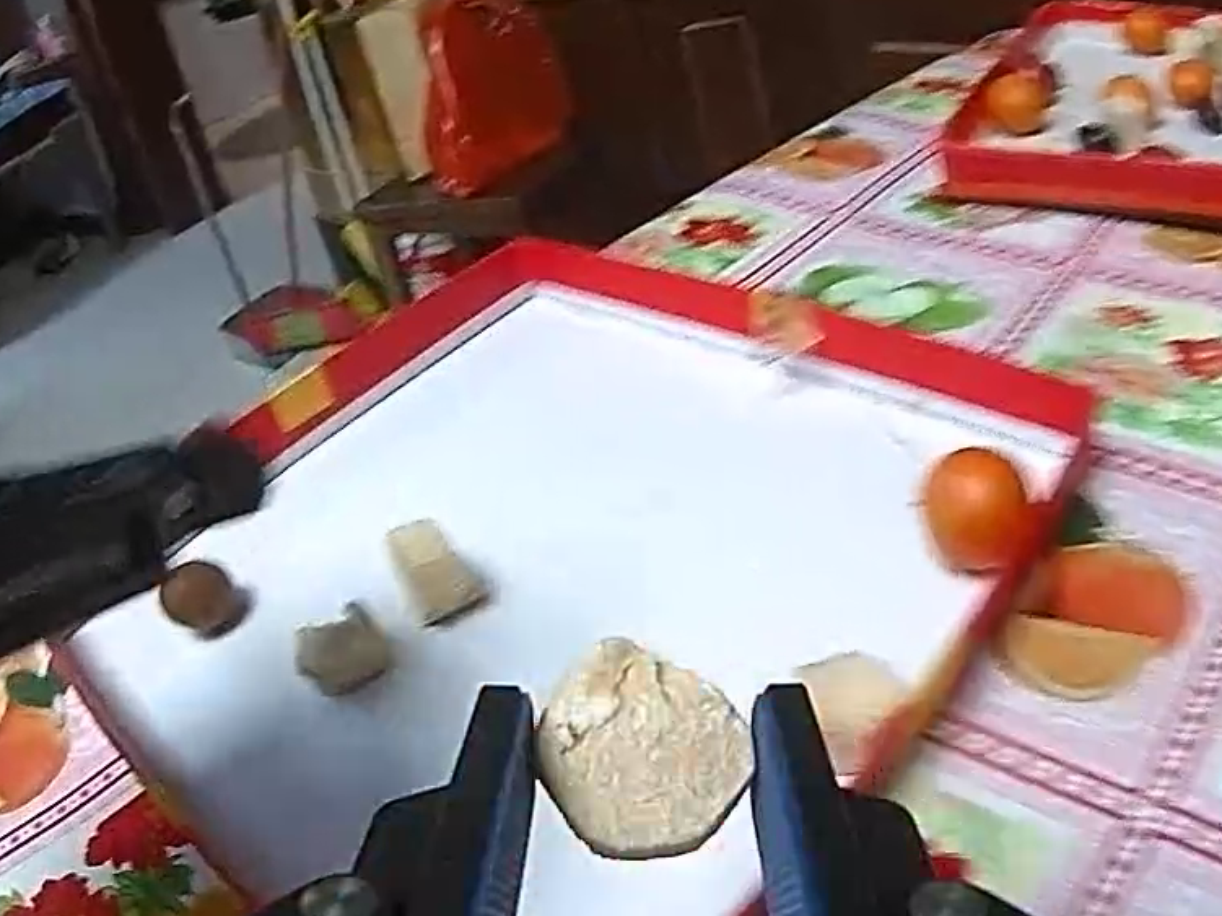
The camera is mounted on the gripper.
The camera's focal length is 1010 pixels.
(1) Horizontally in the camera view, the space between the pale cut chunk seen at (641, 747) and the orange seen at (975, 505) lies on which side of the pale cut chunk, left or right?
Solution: right
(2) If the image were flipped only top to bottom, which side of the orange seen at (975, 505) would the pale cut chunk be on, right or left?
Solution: left
